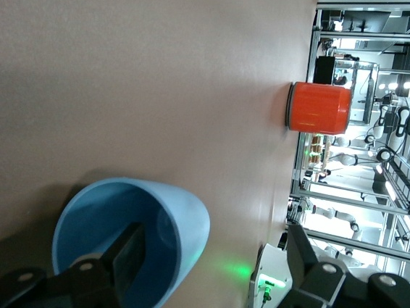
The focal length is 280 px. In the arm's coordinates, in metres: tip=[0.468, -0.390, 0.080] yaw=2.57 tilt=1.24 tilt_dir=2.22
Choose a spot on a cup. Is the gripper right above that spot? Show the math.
Cup: at (175, 213)
Going straight down, the gripper lands at: (193, 237)
Offset right in the image ≈ -0.009 m
Offset up in the image ≈ 0.024 m
Image right, in the arm's axes = (cos(yaw), sin(yaw)) = (cos(2.57), sin(2.57)) = (-0.841, 0.541)
Image up, in the arm's axes = (-sin(yaw), cos(yaw)) = (-0.541, -0.841)
Move = offset right · image right + offset up · image up = -0.009 · (-0.841, 0.541) + 0.024 · (-0.541, -0.841) = (-0.005, -0.025) m
Target = tip + move = (0.468, -0.390) + (-0.005, -0.025) = (0.463, -0.415) m
Distance to move = √((-0.005)² + (-0.025)²) = 0.025 m
Lined up (within 0.02 m)? 0.025 ≥ 0.02, so no
